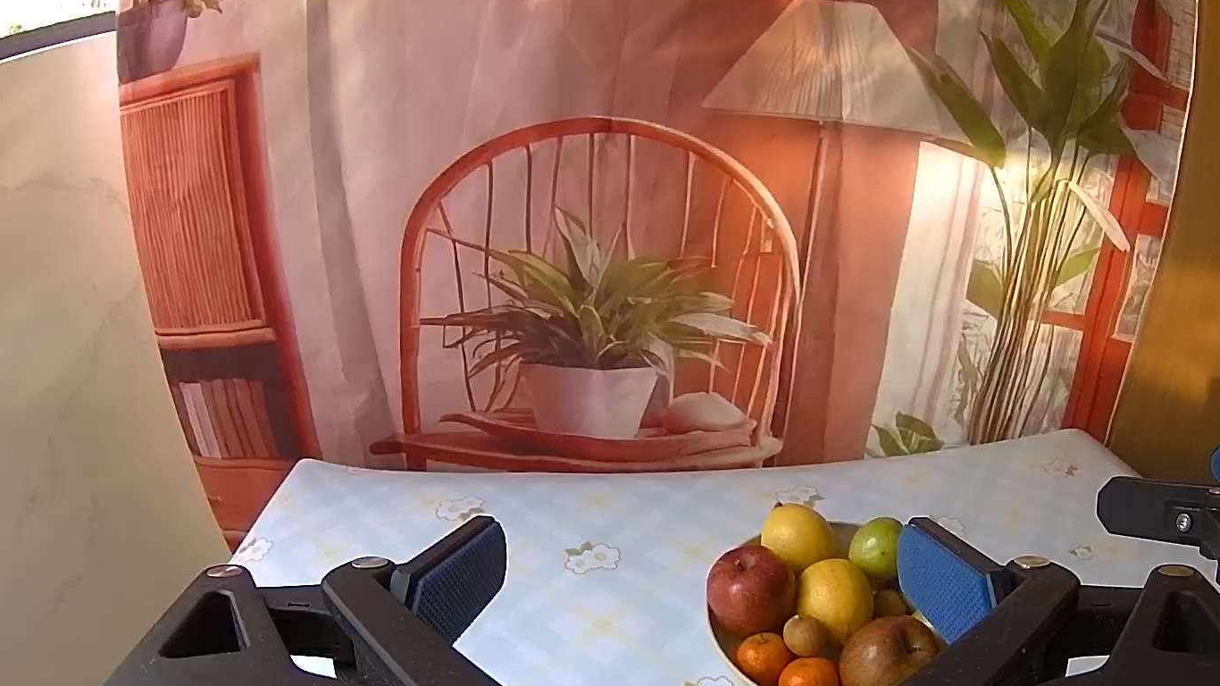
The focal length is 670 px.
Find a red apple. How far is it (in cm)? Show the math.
Pixel: (748, 583)
Endpoints: (706, 591), (795, 591)
Size in pixels = 795 - 706 = 89 px
Actual size ≈ 5.8 cm
Depth = focal length × actual size / size in pixels = 670 × 5.8 / 89 = 43.7 cm
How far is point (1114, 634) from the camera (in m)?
0.084
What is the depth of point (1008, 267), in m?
0.706
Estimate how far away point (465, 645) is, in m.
0.420
